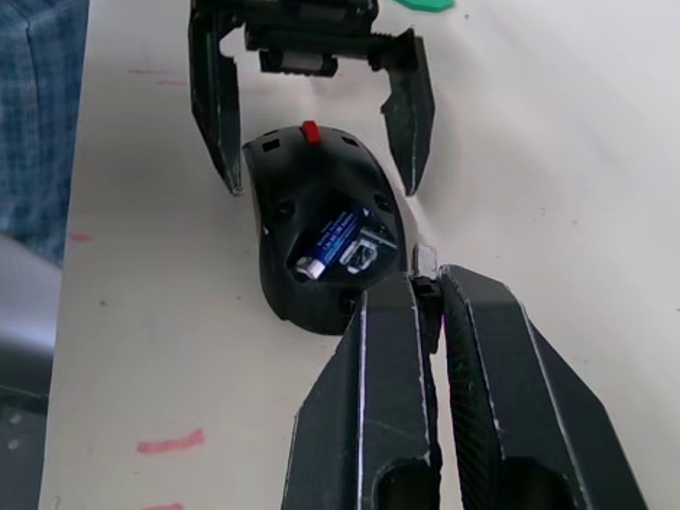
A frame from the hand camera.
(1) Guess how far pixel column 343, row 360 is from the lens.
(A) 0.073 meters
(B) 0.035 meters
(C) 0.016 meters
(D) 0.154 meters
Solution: (A)
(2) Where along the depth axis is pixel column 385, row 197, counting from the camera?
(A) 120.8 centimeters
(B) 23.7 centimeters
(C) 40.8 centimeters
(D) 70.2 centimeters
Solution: (B)
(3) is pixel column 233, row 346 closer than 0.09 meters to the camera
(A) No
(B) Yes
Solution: (A)
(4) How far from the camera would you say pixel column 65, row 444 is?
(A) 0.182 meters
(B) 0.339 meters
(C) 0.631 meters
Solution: (A)
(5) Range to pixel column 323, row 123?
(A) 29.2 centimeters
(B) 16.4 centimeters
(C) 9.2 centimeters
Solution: (A)
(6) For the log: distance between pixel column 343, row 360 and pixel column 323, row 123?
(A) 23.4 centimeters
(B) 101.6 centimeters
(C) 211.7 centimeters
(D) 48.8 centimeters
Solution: (A)
